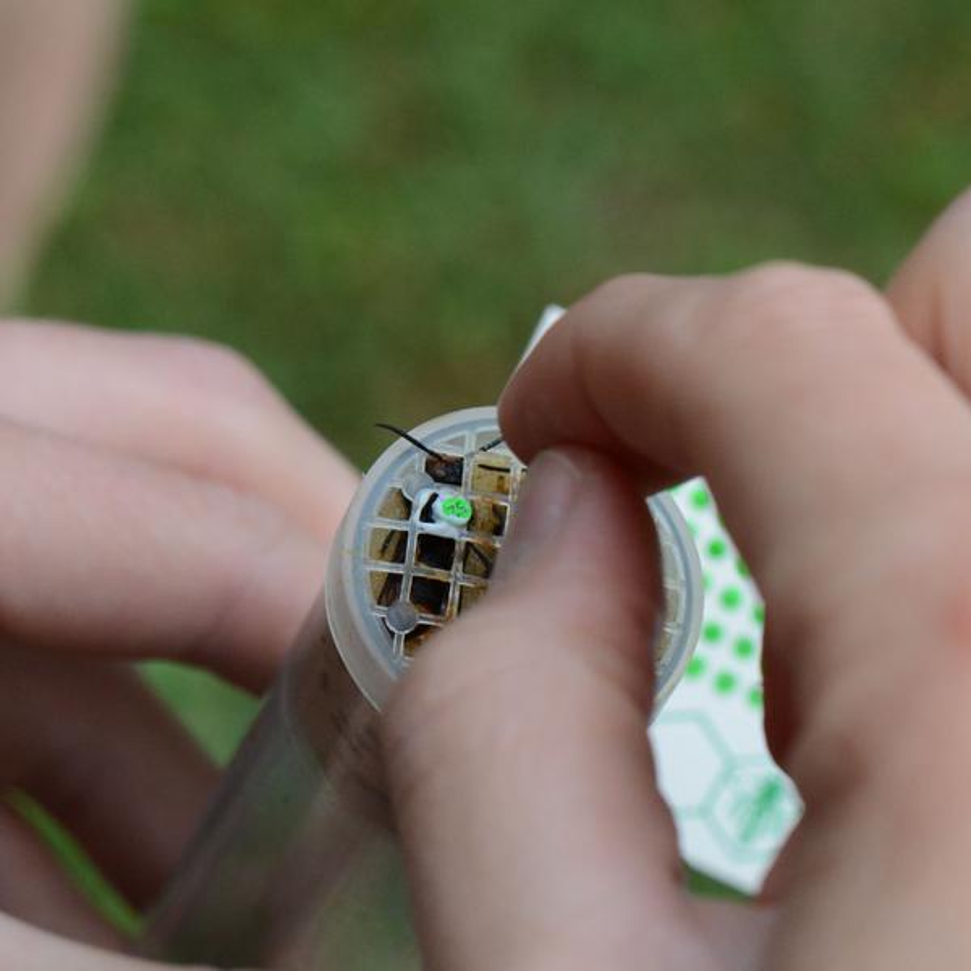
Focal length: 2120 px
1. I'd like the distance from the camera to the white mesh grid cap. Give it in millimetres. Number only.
177
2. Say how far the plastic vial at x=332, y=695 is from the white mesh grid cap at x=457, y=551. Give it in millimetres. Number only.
21
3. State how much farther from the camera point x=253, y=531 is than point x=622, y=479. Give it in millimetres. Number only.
65
